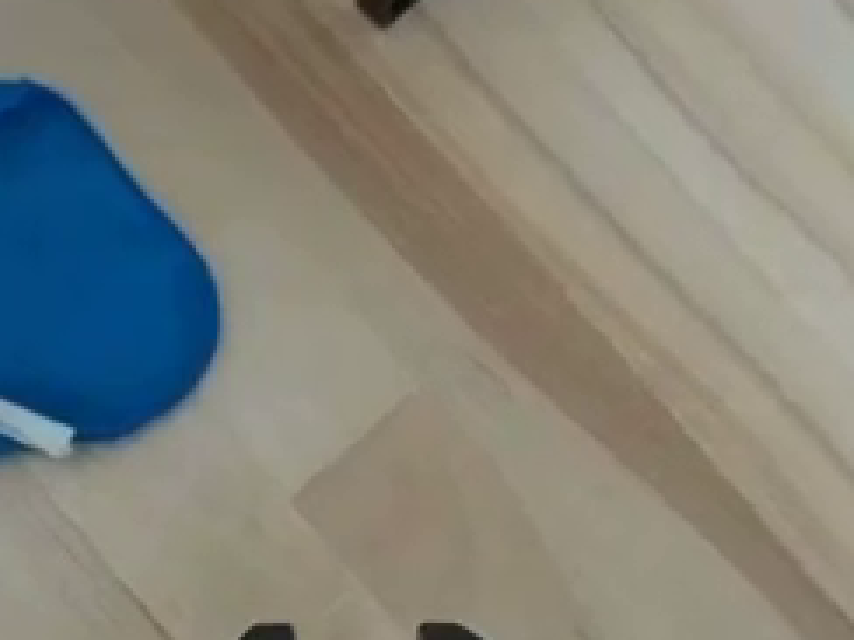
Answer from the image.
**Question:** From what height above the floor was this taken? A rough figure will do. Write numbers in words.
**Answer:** twenty-nine centimetres

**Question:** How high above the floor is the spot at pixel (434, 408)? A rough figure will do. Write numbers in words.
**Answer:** zero centimetres

